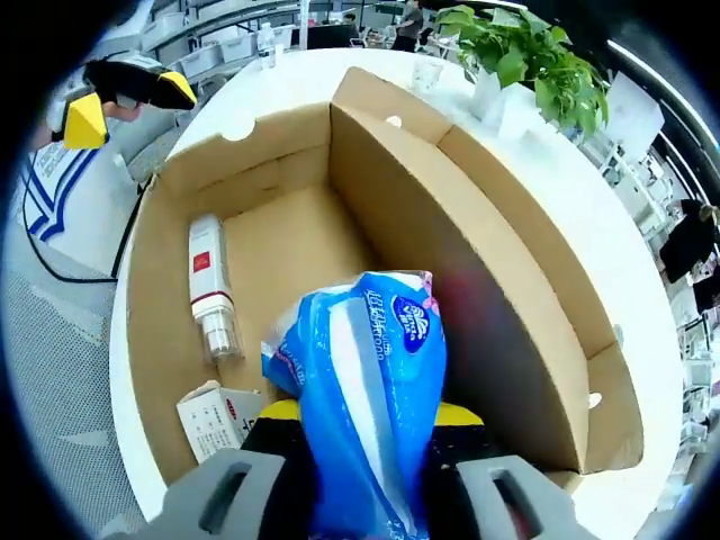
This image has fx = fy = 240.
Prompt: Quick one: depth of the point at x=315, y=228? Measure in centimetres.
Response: 19.6 centimetres

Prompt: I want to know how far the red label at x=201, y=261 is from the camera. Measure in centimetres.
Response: 14.1 centimetres

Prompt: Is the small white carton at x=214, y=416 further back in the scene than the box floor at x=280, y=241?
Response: no

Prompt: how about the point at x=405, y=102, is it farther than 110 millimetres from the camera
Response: yes

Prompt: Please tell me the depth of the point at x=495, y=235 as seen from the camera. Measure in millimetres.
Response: 132 millimetres

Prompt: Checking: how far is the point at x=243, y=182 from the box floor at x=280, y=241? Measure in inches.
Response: 2.5 inches

